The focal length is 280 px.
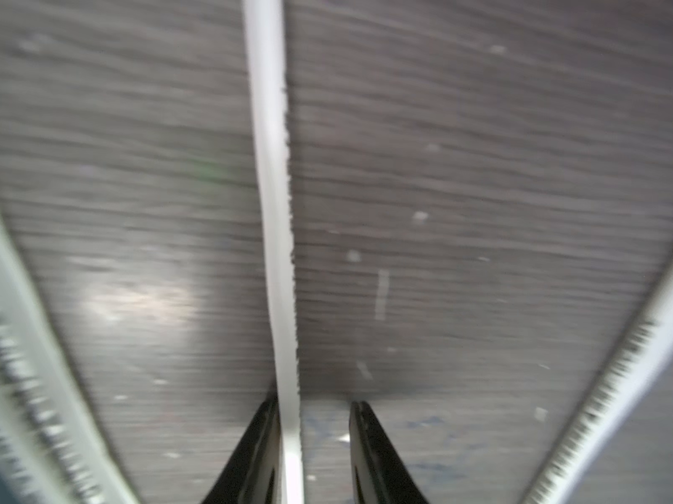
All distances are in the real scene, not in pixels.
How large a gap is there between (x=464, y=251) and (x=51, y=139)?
10.6cm

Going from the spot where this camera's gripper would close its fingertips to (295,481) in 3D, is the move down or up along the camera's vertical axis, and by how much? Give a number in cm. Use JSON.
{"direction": "down", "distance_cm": 3.0}

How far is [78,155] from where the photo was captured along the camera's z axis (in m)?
0.060

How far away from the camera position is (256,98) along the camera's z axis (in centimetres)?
6.3

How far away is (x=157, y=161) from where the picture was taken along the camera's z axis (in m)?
0.064

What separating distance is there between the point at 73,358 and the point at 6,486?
46 millimetres

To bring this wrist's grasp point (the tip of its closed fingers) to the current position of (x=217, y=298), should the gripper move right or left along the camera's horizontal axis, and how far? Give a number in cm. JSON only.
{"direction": "left", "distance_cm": 3.0}

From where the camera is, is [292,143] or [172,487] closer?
[292,143]

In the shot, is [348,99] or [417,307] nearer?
[348,99]

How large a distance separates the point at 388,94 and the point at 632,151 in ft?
0.246

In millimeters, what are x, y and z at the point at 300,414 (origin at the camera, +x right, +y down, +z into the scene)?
(-13, 52, 97)

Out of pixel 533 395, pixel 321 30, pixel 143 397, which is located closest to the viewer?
pixel 321 30

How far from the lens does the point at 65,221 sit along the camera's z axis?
2.51 inches

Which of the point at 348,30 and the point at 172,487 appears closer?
the point at 348,30

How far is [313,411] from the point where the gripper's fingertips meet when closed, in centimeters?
0.5

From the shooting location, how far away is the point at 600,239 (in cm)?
9.4

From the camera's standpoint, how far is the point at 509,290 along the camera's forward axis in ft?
0.309

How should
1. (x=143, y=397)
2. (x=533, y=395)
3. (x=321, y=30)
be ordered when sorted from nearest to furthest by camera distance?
(x=321, y=30) → (x=143, y=397) → (x=533, y=395)

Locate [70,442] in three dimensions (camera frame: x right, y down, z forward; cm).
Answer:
(-8.0, 5.3, 8.1)

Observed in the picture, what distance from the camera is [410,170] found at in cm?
7.5

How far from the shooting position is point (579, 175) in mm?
85

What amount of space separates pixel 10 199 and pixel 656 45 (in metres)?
0.160

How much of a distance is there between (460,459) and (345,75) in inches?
5.50

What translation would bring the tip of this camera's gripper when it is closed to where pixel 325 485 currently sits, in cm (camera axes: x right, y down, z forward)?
(-0.1, 3.5, 1.7)

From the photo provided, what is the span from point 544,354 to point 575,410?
1.48 inches

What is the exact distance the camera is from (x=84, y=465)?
8.5cm

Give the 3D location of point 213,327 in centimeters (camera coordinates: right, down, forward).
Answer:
(-3.6, 2.0, 8.0)
